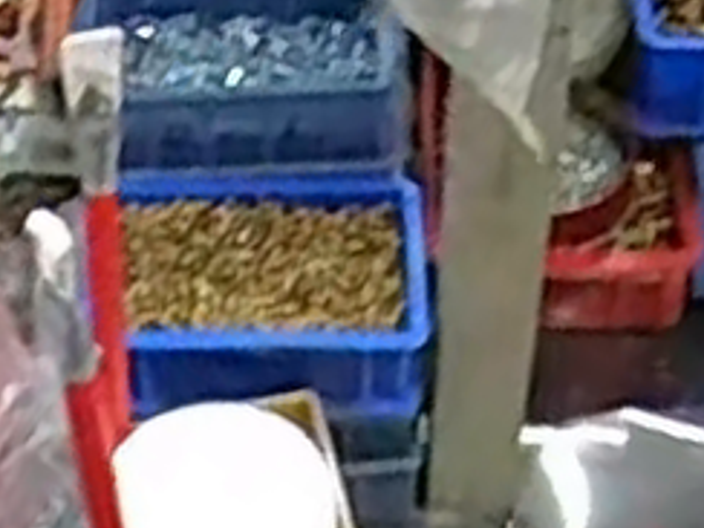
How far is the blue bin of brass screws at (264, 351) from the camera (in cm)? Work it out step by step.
Edge pixels: (123, 292), (432, 292)
Real size ≈ 13.6 cm
Apparent size = 432 - 123 = 309 px
Focal length ≈ 1900 px
Distance from the camera = focal length * real size / apparent size = 1900 * 13.6 / 309 = 83.6 cm
